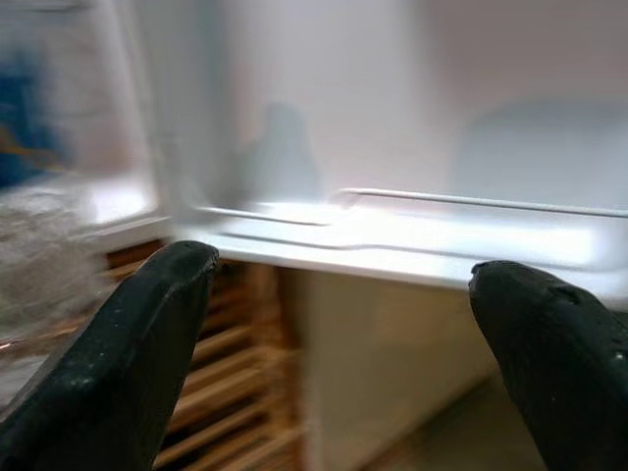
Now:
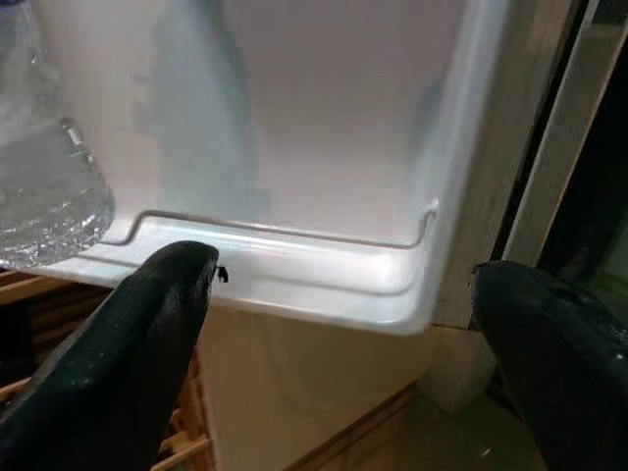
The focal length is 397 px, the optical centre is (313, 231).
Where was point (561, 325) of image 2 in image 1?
on the gripper
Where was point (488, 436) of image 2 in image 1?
hidden
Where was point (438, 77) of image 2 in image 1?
out of view
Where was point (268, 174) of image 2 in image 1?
[390, 97]
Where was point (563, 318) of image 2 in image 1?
on the gripper
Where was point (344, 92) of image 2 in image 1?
out of view
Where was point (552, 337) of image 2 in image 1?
on the gripper
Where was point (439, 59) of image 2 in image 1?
out of view
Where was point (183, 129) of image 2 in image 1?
[305, 66]
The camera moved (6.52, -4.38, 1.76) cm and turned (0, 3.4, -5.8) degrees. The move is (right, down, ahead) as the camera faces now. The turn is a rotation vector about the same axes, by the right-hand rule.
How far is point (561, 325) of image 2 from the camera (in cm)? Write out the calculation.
Same point in image 1: it moves with the camera, so can't triangulate
Depth by eye ≈ 6.9 cm
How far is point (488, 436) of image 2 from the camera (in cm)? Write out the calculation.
Same point in image 1: hidden, so can't triangulate
Depth by eye ≈ 86.7 cm
